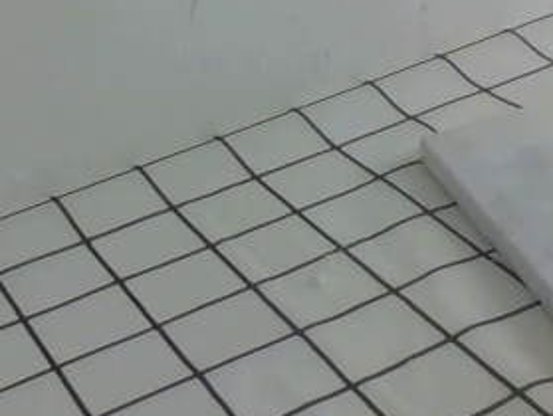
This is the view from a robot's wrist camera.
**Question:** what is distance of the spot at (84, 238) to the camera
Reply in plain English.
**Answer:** I'd say 584 mm.

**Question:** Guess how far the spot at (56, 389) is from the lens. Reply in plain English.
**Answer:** Roughly 493 mm from the viewpoint.

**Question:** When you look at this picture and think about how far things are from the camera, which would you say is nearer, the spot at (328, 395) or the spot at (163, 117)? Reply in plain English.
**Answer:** Closer: the spot at (328, 395)

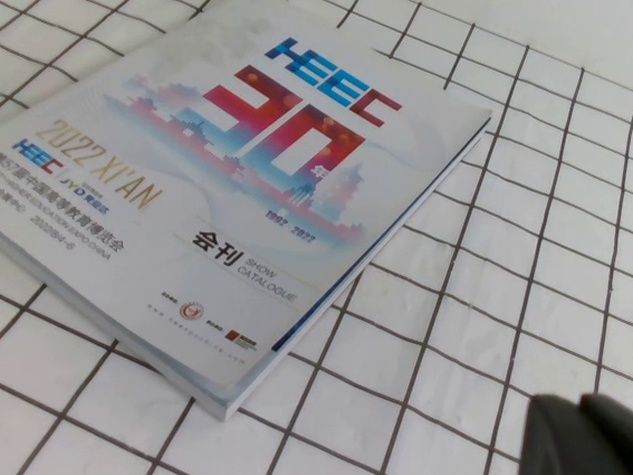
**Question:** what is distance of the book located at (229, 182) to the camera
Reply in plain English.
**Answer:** I'd say 408 mm.

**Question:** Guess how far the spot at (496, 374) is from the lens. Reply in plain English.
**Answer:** Roughly 373 mm from the viewpoint.

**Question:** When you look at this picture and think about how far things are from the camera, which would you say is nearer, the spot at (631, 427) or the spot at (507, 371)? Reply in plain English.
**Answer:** Closer: the spot at (631, 427)

